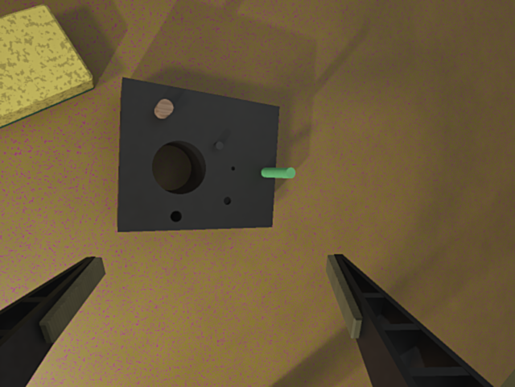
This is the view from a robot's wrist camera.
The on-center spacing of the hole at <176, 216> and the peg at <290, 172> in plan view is 10.3 centimetres.
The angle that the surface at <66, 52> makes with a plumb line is 90°.
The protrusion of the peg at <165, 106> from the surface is 2.2 centimetres.
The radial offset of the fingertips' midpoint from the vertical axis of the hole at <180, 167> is 4.3 centimetres.
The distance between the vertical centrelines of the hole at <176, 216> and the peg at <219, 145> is 7.8 centimetres.
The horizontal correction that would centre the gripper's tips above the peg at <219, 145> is 8.2 centimetres.
